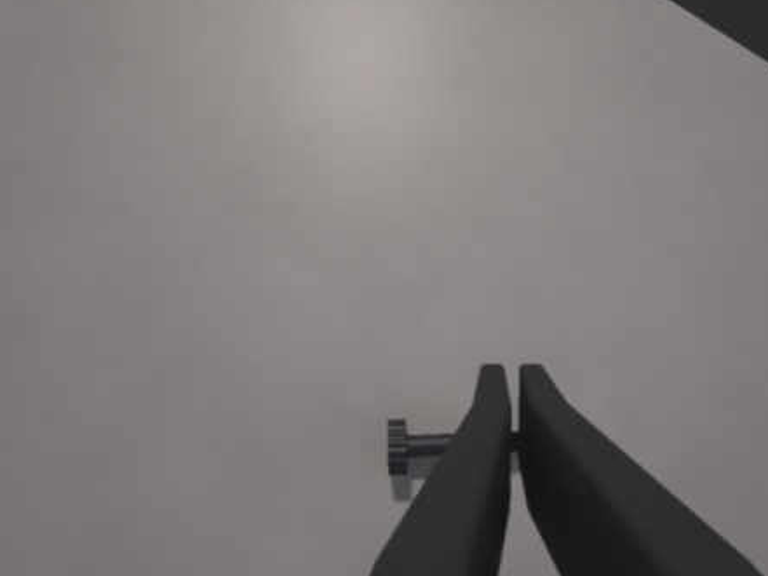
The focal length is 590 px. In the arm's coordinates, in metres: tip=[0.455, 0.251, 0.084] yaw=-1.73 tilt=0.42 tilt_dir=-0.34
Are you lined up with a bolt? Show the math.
Bolt: at (417, 446)
Spot straight below the gripper: (466, 409)
Error right in the picture ≈ -0.019 m
Error up in the picture ≈ -0.012 m
Picture right, in the arm's axes = (cos(yaw), sin(yaw)) = (cos(-1.73), sin(-1.73)) = (-0.159, -0.987)
Picture up, in the arm's axes = (-sin(yaw), cos(yaw)) = (0.987, -0.159)
Move = error right · picture right + error up · picture up = -0.019 · (-0.159, -0.987) + (-0.012) · (0.987, -0.159) = (-0.009, 0.021) m
Goal = tip + move = (0.455, 0.251) + (-0.009, 0.021) = (0.446, 0.272) m
Length of the move = √((-0.009)² + 0.021²) = 0.023 m
Lined up (within 0.02 m)? 0.023 ≥ 0.02, so no
